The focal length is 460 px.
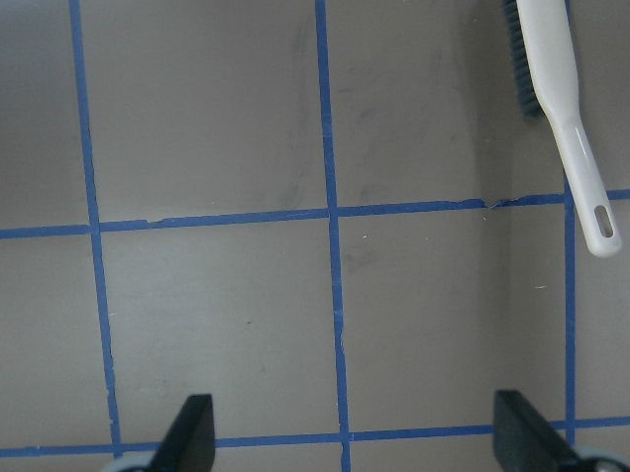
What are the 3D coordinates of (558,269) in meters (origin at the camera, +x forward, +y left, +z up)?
(0.467, -0.250, -0.035)

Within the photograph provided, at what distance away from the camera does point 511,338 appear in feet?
1.561

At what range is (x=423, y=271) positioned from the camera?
0.472 metres

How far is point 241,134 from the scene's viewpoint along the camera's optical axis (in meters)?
0.463

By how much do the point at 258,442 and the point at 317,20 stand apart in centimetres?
44.3

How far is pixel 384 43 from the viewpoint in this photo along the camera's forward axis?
44.9 cm

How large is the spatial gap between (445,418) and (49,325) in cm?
43.2

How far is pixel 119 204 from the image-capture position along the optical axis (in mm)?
473

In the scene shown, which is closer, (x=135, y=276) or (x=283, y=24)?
(x=283, y=24)

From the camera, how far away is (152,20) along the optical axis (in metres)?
0.454

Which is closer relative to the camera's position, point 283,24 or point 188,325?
point 283,24

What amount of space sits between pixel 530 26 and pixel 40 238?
1.694 feet

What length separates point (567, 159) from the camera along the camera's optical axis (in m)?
0.395

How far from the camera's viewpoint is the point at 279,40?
45.2 cm

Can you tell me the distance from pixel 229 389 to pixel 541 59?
440mm

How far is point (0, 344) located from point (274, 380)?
11.67 inches

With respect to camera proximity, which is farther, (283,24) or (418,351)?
(418,351)

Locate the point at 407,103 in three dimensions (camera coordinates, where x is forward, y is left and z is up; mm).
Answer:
(455, -92, 132)

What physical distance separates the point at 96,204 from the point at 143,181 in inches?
2.14

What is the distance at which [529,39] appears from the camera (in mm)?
398

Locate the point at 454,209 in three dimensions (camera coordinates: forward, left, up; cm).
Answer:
(46.4, -14.1, 2.7)
